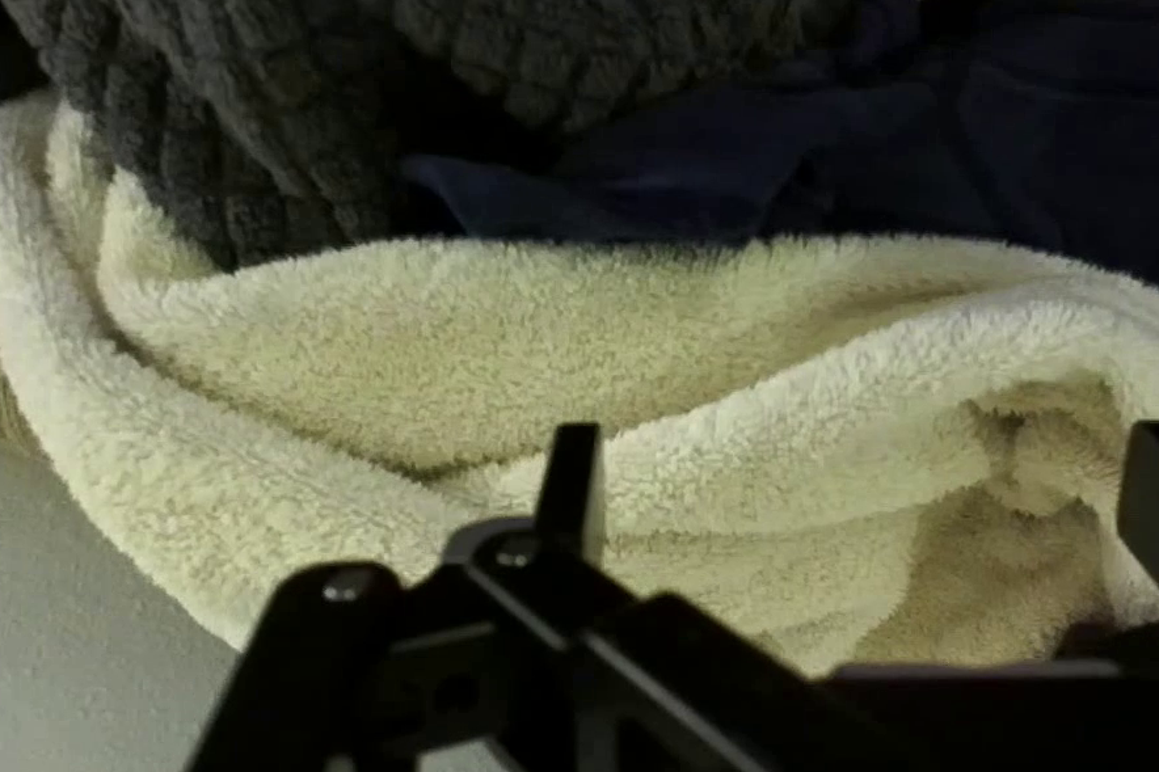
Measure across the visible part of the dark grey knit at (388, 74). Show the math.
Real size: about 15.7 cm
Endpoints: (49, 74), (726, 74)
Apparent size = 726 - 49 = 677 px
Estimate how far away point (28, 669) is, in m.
0.541
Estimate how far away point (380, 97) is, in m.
0.216
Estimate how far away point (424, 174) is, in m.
0.216
